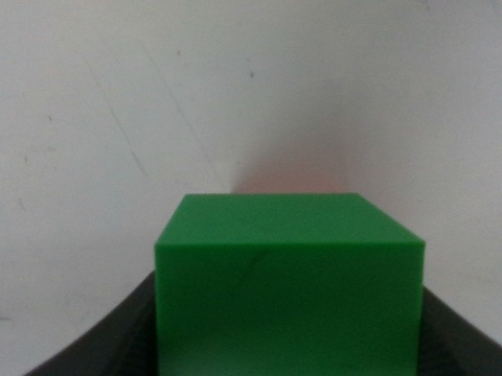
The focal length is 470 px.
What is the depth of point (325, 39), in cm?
18.6
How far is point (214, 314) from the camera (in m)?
0.098
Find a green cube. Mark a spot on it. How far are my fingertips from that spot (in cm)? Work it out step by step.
Where the fingertips would meet: at (277, 312), depth ≈ 11.9 cm
Green cube: at (289, 282), depth ≈ 9.8 cm
Ahead = object depth - fingertip depth = 9.8 - 11.9 = -2.1 cm
Right of the fingertips ≈ 0.1 cm
Down from the fingertips ≈ -1.2 cm
Total distance = √(ahead² + right² + down²) = √((-2.1)² + 0.1² + (-1.2)²) = 2.4 cm
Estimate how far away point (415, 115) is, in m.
0.191
